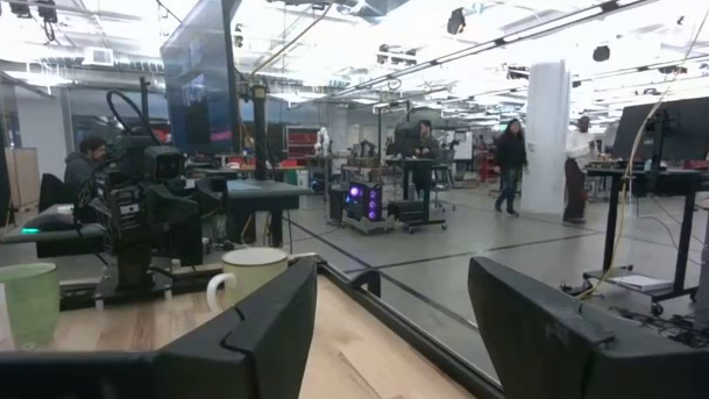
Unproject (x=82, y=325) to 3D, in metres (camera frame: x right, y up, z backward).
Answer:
(-0.427, -0.197, -0.584)

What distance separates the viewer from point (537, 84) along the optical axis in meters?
5.209

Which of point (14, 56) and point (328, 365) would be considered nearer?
point (328, 365)

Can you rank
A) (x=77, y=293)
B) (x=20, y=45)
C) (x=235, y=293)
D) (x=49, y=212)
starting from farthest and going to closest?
(x=20, y=45)
(x=49, y=212)
(x=77, y=293)
(x=235, y=293)

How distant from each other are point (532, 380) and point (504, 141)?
6.008m

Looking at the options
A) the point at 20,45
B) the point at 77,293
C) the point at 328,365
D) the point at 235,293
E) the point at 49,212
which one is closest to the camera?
the point at 328,365

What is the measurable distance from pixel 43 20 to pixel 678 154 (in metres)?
6.869

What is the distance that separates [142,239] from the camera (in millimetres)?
669

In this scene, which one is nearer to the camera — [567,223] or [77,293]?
[77,293]

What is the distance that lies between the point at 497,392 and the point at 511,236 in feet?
15.192

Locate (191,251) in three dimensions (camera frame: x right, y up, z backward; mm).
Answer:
(-472, -152, -1091)

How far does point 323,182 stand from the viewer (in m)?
5.923

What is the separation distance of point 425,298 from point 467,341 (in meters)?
0.658

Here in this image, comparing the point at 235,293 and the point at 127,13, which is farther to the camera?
the point at 127,13

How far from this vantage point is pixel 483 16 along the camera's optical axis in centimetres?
553.5

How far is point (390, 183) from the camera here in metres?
5.455

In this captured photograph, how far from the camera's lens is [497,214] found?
5851 millimetres

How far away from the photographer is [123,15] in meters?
5.038

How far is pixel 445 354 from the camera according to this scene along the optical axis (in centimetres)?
47.9

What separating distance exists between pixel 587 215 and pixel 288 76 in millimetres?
4984

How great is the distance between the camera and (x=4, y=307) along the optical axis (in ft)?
1.594

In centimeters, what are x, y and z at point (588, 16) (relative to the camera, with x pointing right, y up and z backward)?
(322.0, 251.5, -517.1)

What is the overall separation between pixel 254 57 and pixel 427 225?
3447mm
